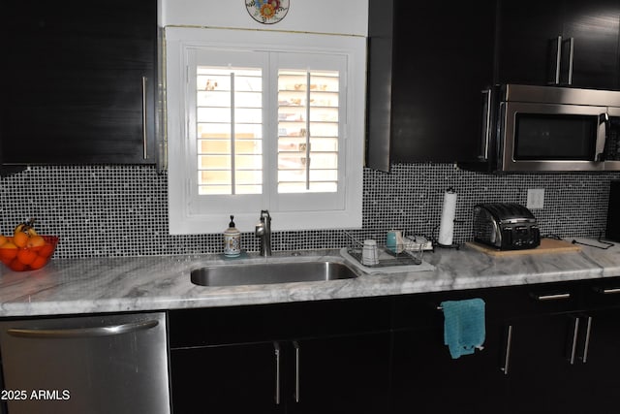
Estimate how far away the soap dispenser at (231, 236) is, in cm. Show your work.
Endpoints: (232, 215), (232, 257)
True size ≈ 19.7 cm
Size in pixels = 257 − 215 = 42 px
Focal length ≈ 480 px
Depth = focal length × true size / size in pixels = 480 × 19.7 / 42 = 225.1 cm
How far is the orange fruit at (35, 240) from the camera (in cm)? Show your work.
Endpoints: (26, 243), (45, 241)
True size ≈ 7.4 cm
Size in pixels = √((45 − 26)² + (243 − 241)²) = 19 px
Depth = focal length × true size / size in pixels = 480 × 7.4 / 19 = 186.9 cm
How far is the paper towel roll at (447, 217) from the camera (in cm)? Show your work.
Endpoints: (450, 189), (445, 246)
True size ≈ 29.3 cm
Size in pixels = √((450 − 445)² + (246 − 189)²) = 57 px
Depth = focal length × true size / size in pixels = 480 × 29.3 / 57 = 246.7 cm
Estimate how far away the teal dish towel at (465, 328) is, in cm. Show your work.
Endpoints: (458, 300), (458, 358)
True size ≈ 23.4 cm
Size in pixels = 358 − 300 = 58 px
Depth = focal length × true size / size in pixels = 480 × 23.4 / 58 = 193.7 cm
